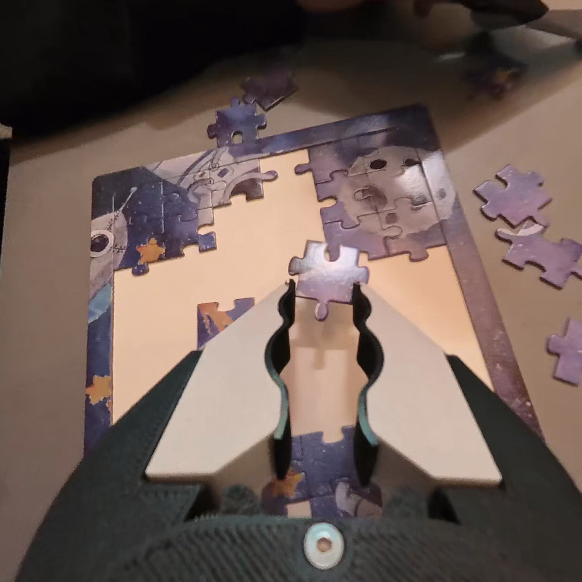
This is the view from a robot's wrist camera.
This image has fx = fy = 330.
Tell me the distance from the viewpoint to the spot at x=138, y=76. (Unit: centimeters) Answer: It's roughly 24.2 cm from the lens.
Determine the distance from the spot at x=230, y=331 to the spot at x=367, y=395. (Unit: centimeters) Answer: Roughly 4.7 cm.
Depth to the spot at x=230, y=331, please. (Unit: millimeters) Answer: Looks like 104 mm.
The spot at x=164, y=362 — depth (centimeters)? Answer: The spot at x=164, y=362 sits about 18.3 cm away.
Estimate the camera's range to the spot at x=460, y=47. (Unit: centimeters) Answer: About 22.0 cm from the camera.
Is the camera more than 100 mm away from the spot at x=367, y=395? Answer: No.
